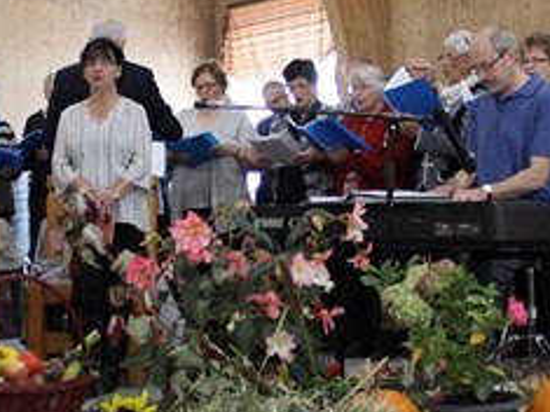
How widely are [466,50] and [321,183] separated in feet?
3.21

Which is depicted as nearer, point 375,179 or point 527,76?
point 527,76

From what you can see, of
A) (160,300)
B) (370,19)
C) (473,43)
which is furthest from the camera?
(370,19)

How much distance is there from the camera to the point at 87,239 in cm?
308

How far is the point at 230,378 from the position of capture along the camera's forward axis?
2780 millimetres

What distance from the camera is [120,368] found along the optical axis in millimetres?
3543

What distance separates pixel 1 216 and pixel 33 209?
0.81 ft

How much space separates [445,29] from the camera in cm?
817

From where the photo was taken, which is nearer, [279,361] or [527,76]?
[279,361]

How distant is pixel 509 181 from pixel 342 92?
381 cm

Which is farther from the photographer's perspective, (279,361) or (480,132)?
(480,132)

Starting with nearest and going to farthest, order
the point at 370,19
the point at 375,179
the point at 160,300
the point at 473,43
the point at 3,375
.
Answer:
the point at 3,375 → the point at 160,300 → the point at 473,43 → the point at 375,179 → the point at 370,19

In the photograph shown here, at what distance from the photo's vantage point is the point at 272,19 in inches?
378

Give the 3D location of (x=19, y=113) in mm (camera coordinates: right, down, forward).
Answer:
(-1720, -623, 8993)

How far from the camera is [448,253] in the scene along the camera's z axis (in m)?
4.29

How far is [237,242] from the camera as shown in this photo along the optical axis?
405 cm

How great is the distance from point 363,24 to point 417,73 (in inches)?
86.8

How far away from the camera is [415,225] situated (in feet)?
13.8

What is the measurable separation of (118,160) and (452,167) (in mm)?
1884

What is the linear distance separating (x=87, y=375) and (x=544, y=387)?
1.05 metres

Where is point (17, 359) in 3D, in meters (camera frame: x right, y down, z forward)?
(-0.53, 0.32, 2.73)

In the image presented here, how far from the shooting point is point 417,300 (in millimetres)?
2952

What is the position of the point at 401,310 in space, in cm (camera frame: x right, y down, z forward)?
(28, 23, 295)
